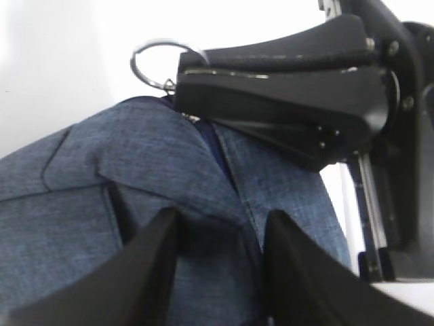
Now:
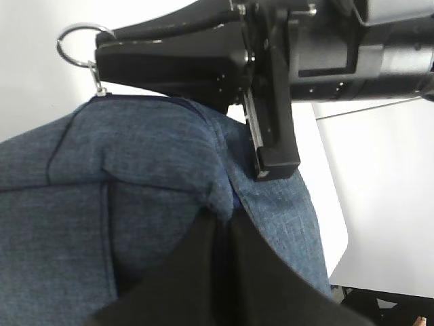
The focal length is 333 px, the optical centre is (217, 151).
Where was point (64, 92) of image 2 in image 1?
[106, 80]
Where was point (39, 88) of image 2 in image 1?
[81, 71]
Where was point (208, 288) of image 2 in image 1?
on the gripper
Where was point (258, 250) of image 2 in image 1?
on the gripper
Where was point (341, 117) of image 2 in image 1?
hidden
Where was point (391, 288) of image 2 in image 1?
out of view
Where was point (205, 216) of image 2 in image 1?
on the gripper
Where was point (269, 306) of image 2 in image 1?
on the gripper
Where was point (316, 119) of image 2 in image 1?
hidden
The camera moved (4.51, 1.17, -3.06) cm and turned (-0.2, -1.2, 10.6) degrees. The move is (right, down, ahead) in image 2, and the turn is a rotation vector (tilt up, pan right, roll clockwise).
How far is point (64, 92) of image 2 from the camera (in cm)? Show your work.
Match in image 1: (106, 80)
Lens distortion: small
Without the rotation = (106, 80) rotated by (0.2, 1.2, -10.6) degrees = (102, 100)
Shift in x = 102 − 64 = 38 px
Pixels from centre = 102 − 217 = -115 px
Depth = (focal length × move right − pixels from centre × move ahead) ÷ shift = (333 × 4.51 − (-115) × (-3.06)) ÷ 38 = (1501.83 − 351.9) ÷ 38 = 1149.93 ÷ 38 = 30.3 cm
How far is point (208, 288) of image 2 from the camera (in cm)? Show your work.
Match in image 1: it moves with the camera, so can't triangulate
Estimated depth ≈ 6.9 cm
